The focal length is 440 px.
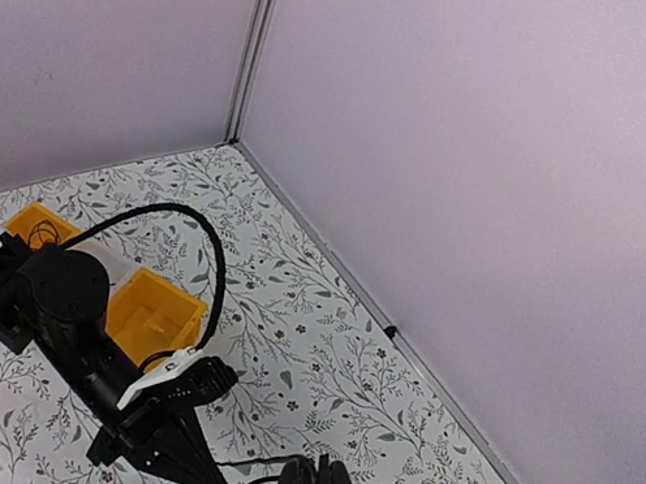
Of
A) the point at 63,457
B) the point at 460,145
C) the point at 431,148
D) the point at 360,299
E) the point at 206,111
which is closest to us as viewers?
the point at 63,457

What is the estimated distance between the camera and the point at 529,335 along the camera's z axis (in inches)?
23.38

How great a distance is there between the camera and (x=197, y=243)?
0.790 metres

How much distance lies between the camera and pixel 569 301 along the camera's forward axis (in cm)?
53.4

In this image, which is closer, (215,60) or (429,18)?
(429,18)

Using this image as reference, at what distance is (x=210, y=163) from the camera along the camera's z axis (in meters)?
0.965

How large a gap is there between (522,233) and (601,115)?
197 millimetres

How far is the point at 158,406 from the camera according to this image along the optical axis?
0.996 feet

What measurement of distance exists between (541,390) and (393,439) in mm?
239

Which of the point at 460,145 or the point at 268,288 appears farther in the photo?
the point at 268,288

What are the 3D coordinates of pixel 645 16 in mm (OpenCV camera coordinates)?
(365, -255, 366)

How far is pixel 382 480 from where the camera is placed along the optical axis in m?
0.581

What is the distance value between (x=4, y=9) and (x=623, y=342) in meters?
1.067

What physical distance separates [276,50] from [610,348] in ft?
2.705

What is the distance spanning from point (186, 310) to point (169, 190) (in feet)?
1.103

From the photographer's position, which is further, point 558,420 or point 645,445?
point 558,420

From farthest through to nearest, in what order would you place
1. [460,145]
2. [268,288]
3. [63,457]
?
[268,288] > [460,145] > [63,457]

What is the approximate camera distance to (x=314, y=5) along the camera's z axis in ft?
2.506

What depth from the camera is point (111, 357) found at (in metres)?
0.318

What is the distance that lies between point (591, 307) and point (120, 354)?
550 mm

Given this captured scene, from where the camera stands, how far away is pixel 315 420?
62.3 centimetres

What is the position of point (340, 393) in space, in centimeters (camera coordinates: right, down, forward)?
(2.8, 23.7, 66.8)

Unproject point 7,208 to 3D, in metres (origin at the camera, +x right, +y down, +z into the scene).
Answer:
(-0.599, -0.066, 0.696)
